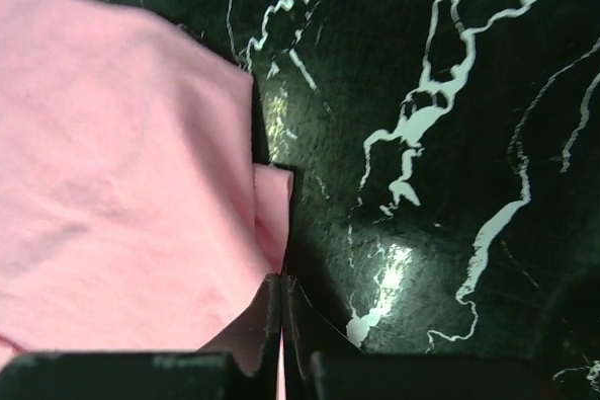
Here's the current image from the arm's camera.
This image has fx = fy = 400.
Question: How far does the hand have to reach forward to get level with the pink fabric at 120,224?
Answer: 6.1 centimetres

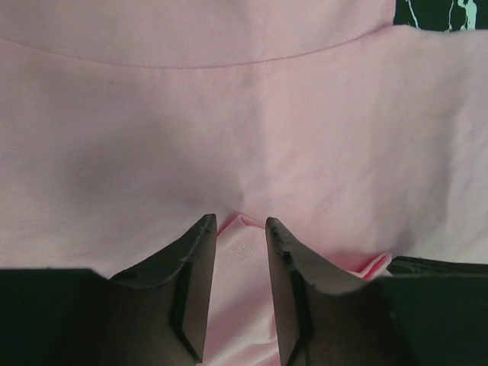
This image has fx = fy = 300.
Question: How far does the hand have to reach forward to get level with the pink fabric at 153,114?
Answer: 3.4 centimetres

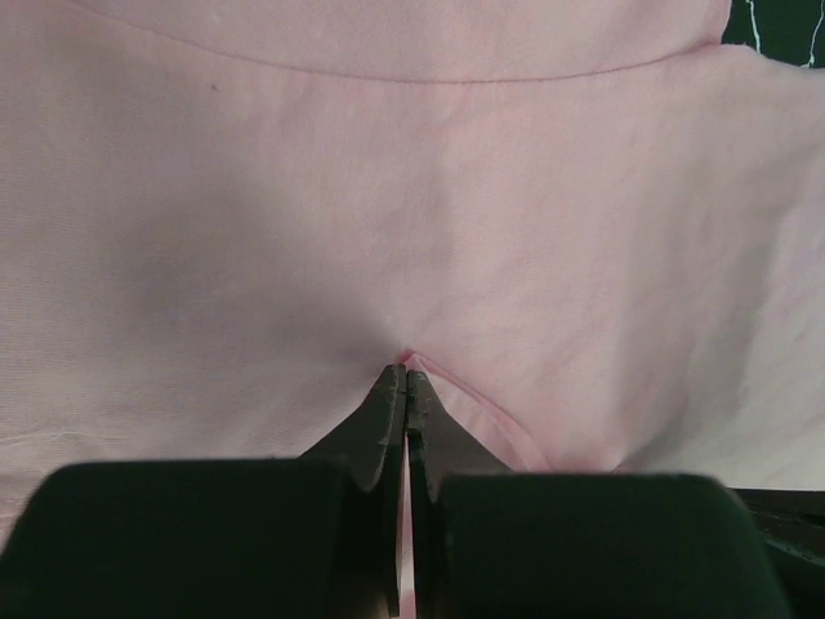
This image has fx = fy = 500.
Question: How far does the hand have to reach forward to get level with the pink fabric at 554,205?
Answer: 5.2 centimetres

